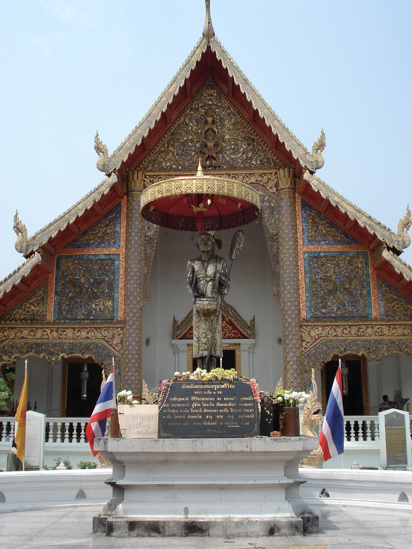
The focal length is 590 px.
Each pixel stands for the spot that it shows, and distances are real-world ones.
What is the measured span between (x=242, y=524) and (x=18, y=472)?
2644 mm

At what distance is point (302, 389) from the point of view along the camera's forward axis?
9641 millimetres

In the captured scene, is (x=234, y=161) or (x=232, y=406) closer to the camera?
(x=232, y=406)

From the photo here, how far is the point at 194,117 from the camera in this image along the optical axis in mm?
10812

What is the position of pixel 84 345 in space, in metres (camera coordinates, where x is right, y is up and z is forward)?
(-2.01, -1.18, 9.85)

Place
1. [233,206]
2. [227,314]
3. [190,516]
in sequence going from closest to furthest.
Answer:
[190,516], [233,206], [227,314]

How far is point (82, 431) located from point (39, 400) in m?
2.62

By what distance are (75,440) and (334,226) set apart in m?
5.59

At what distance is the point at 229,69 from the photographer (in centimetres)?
1040

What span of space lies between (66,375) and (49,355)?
2.11 metres

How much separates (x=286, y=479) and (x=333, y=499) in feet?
5.82

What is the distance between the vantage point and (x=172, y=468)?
187 inches

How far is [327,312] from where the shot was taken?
995cm

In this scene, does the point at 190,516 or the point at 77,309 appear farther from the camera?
the point at 77,309

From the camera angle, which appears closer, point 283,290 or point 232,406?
point 232,406

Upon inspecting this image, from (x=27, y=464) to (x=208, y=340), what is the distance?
12.9ft

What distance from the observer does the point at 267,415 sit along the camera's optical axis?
4.98 meters

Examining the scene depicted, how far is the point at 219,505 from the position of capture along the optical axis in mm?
4625

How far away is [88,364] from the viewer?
12.1 meters

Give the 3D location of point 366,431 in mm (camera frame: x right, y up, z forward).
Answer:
(2623, -2563, 9656)

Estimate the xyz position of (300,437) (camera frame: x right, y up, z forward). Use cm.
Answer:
(76, -130, 473)

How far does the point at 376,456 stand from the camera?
9.39m

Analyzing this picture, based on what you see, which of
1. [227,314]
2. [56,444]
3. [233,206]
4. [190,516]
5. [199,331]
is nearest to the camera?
[190,516]
